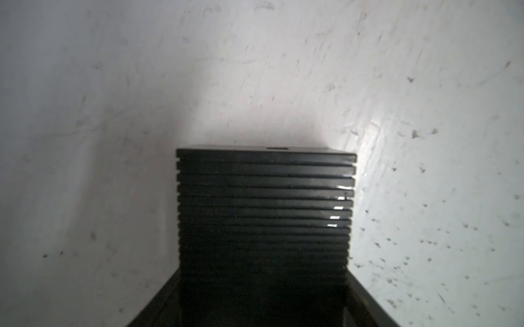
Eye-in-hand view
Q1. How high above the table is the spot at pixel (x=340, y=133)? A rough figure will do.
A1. It's 0 in up.

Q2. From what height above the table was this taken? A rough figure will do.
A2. The camera is at 4 in.

